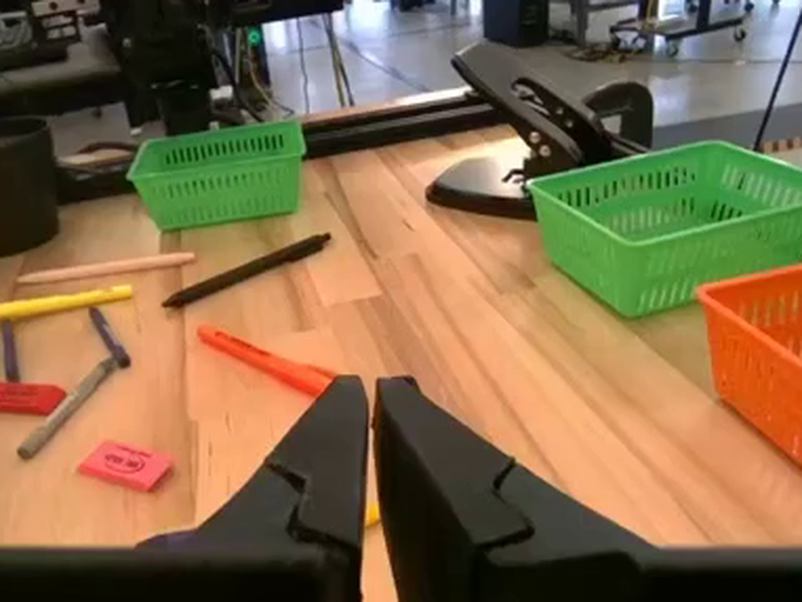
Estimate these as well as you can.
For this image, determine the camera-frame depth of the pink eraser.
33.4cm.
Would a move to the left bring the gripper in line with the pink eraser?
Yes.
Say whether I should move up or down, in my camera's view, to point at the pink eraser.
Down.
